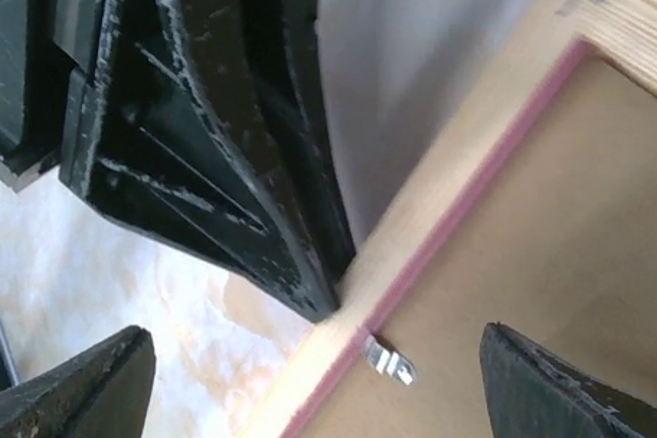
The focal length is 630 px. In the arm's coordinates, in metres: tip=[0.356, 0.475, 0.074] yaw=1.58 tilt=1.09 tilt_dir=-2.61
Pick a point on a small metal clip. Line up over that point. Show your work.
Small metal clip: pixel (385, 359)
Going straight down, the gripper lands at: (420, 324)
Offset right in the picture ≈ -0.012 m
Offset up in the picture ≈ -0.011 m
Picture right, in the arm's axes = (cos(yaw), sin(yaw)) = (cos(1.58), sin(1.58)) = (-0.009, 1.000)
Picture up, in the arm's axes = (-sin(yaw), cos(yaw)) = (-1.000, -0.009)
Move = offset right * picture right + offset up * picture up = -0.012 * (-0.009, 1.000) + (-0.011) * (-1.000, -0.009) = (0.011, -0.012) m
Target = tip + move = (0.356, 0.475) + (0.011, -0.012) = (0.367, 0.463) m
Distance to move = sqrt(0.011^2 + (-0.012)^2) = 0.016 m
Already lined up (within 0.02 m)? 0.016 < 0.02, so yes
